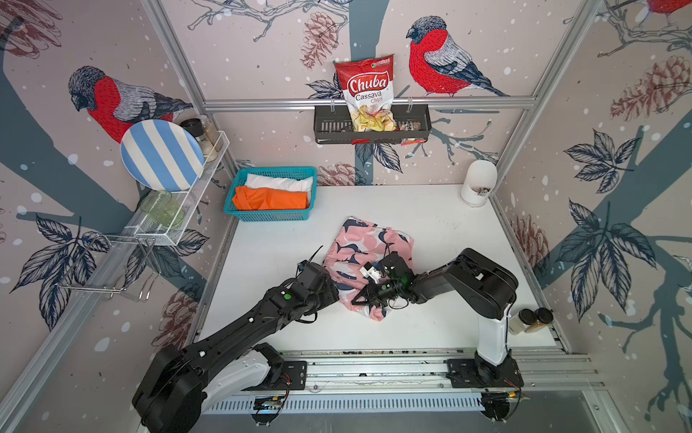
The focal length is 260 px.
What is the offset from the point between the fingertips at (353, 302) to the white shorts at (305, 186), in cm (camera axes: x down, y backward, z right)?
-41.1, -26.3, -21.1
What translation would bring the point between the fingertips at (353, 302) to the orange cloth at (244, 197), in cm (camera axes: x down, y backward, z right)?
-35.7, -20.5, -45.0
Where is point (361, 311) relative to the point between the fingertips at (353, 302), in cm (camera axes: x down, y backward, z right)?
1.7, 3.8, 2.7
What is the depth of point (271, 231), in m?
1.09
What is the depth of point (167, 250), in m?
0.80
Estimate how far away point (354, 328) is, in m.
0.86
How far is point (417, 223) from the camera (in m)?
1.10
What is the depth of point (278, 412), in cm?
69.0
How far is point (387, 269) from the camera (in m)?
0.80
